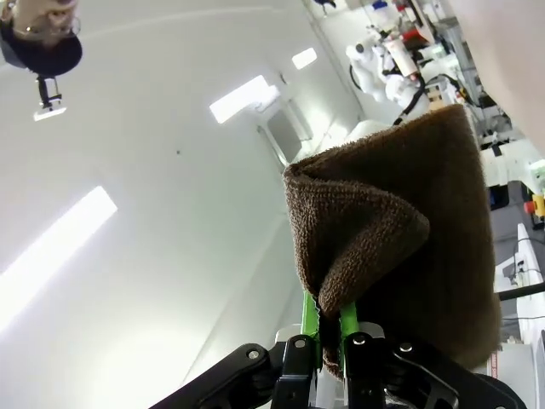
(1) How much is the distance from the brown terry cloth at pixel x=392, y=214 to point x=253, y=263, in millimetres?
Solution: roughly 2212 millimetres
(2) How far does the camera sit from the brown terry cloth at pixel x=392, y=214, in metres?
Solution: Roughly 0.107 metres from the viewpoint.
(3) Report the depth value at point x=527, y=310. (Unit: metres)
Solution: 0.835 metres, roughly.
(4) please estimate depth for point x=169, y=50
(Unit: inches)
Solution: 81.8 inches or so.
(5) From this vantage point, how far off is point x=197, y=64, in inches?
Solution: I'd say 90.6 inches.
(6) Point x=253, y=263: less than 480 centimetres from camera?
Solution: Yes.
